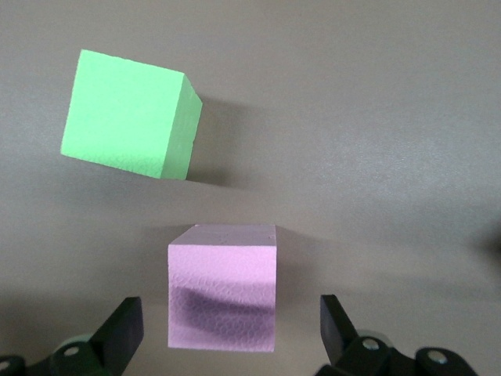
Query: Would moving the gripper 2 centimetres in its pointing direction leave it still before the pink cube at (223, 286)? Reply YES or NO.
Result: NO
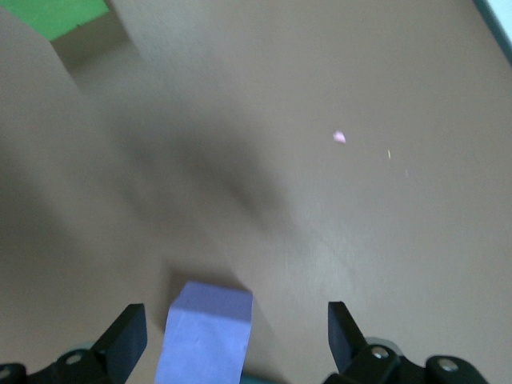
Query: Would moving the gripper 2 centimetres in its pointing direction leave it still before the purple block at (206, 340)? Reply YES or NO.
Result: YES
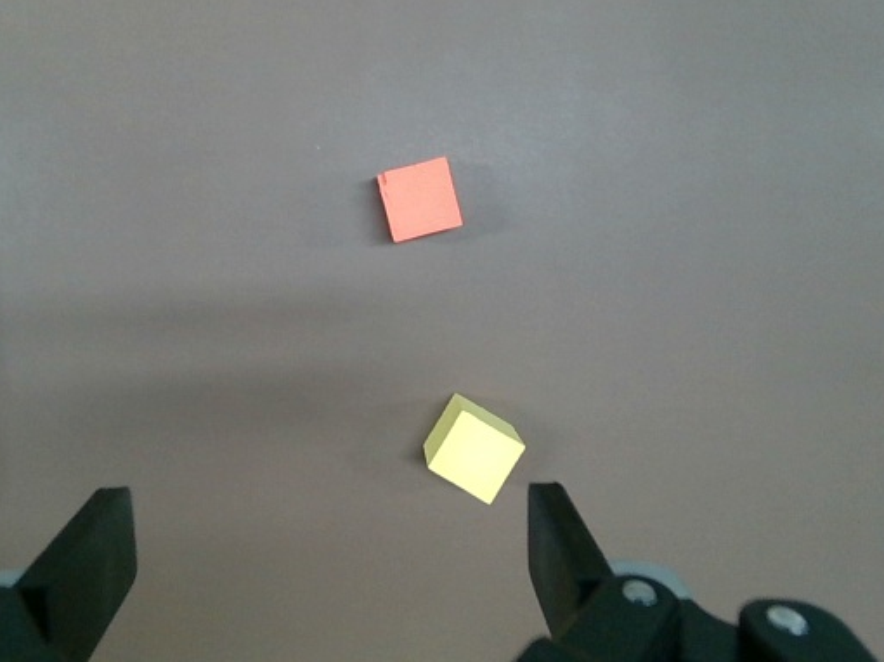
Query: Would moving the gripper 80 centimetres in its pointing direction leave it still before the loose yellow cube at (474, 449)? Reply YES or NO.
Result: NO
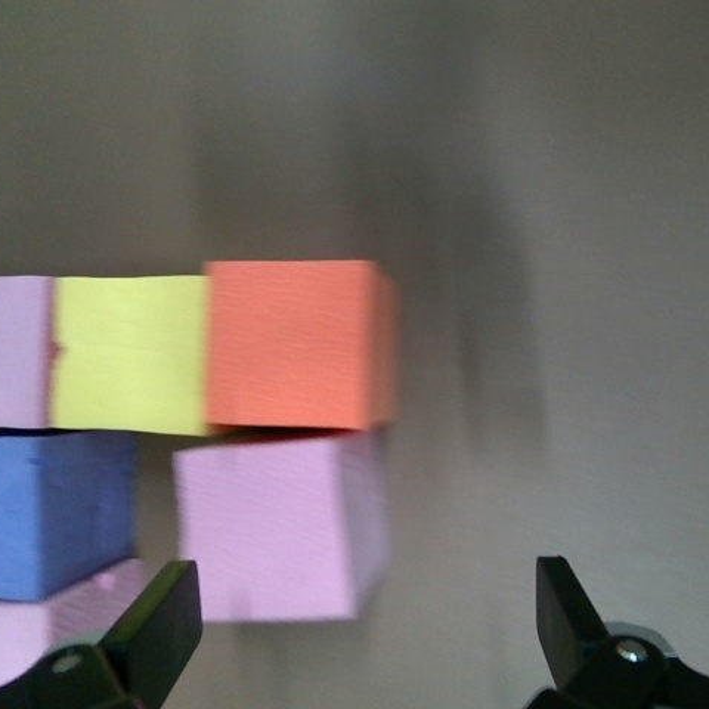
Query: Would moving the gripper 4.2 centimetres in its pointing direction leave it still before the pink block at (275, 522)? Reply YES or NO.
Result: NO
